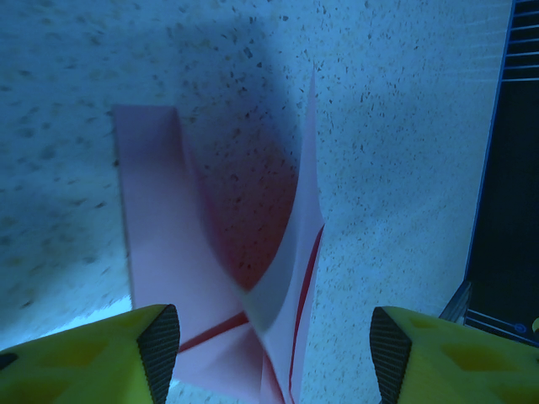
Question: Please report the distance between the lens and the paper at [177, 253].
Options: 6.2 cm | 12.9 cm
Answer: 12.9 cm

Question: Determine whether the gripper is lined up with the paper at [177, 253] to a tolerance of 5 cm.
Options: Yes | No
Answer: Yes

